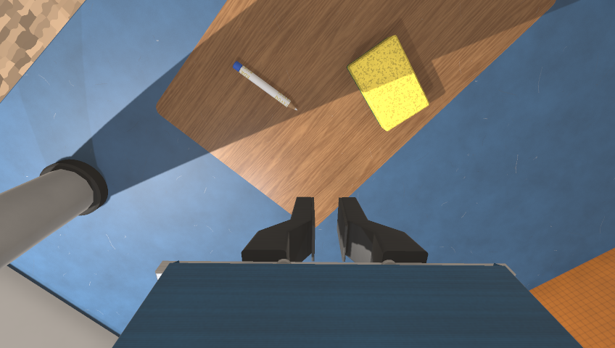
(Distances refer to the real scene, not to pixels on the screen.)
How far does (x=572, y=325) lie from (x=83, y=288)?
87.8cm

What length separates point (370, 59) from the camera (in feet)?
1.115

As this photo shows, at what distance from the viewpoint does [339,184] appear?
17.29 inches

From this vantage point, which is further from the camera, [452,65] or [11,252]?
[452,65]

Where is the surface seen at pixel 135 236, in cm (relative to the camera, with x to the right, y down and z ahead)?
(-30.1, 11.0, 47.1)

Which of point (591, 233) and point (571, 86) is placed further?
point (591, 233)

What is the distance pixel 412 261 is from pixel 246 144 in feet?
1.151

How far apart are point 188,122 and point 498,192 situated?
1.667ft

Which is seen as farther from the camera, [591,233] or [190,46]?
[591,233]

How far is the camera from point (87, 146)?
40.8cm

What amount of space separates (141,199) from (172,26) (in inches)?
10.65

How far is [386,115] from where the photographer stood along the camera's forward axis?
0.367 m

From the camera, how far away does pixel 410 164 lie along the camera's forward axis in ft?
1.405

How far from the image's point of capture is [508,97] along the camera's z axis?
0.391 metres

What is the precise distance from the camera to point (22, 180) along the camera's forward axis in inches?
16.81

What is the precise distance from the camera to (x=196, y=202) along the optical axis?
1.468 ft

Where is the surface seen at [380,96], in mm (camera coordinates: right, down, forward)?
(97, -103, 358)

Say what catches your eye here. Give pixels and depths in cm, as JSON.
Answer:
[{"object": "sponge", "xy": [388, 83], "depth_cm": 35.2}, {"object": "pen", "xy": [263, 85], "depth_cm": 36.8}]
